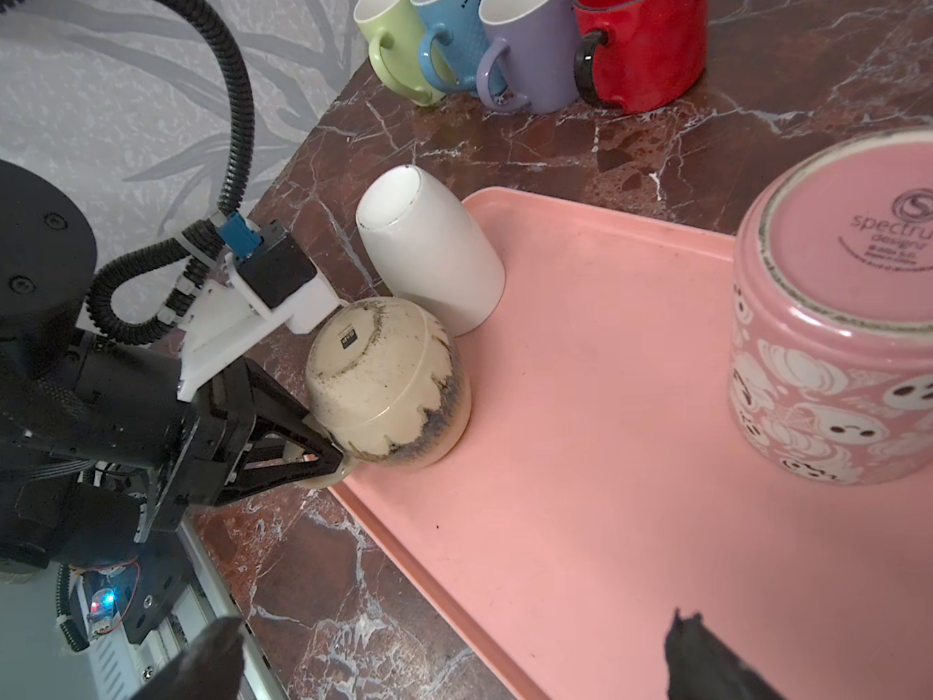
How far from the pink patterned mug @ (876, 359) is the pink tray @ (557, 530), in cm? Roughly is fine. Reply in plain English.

The 3D distance between the pink tray @ (557, 530) and the pink patterned mug @ (876, 359) comes to 17 centimeters.

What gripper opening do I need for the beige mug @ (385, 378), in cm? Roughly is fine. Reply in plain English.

The physical width of the beige mug @ (385, 378) comes out to 10 centimeters.

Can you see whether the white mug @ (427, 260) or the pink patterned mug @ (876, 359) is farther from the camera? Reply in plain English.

Out of the white mug @ (427, 260) and the pink patterned mug @ (876, 359), the one further from the camera is the white mug.

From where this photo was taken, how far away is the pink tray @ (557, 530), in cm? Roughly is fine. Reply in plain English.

Relative to the camera, the pink tray @ (557, 530) sits at a depth of 27 centimeters.

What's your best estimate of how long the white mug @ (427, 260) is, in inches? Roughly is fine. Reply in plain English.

The real-world length of the white mug @ (427, 260) comes to approximately 5 inches.

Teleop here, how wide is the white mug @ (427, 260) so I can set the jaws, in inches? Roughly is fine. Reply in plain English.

A gripper closing on the white mug @ (427, 260) needs an opening of about 3 inches.

